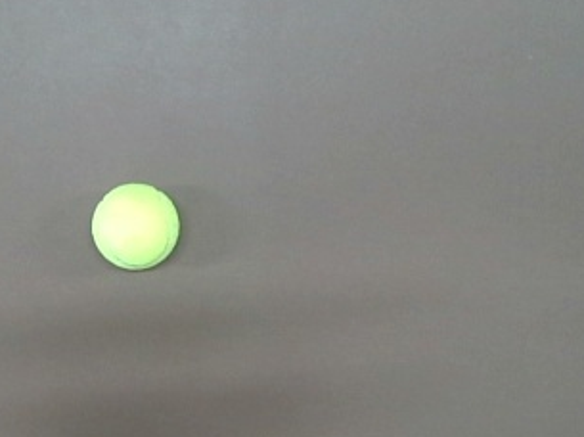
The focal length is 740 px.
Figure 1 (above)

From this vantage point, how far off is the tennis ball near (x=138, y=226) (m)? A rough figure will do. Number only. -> 0.53
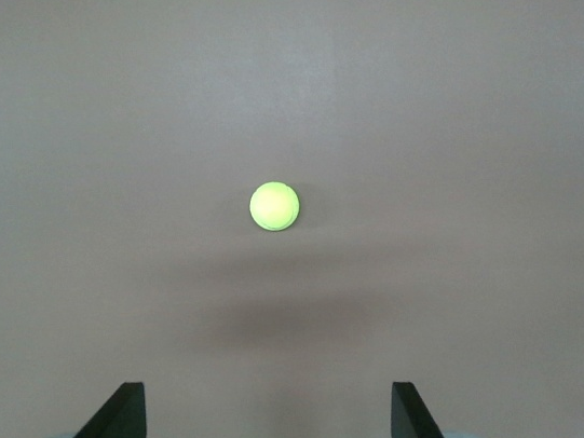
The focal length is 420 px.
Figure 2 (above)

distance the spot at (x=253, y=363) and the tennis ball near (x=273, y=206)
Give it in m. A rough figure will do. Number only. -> 0.26
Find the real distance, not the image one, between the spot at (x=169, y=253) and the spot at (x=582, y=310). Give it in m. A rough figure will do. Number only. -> 0.62
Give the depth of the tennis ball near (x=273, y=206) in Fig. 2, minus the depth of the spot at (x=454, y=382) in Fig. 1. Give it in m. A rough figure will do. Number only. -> -0.10
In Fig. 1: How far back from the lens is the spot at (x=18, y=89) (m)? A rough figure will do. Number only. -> 0.56
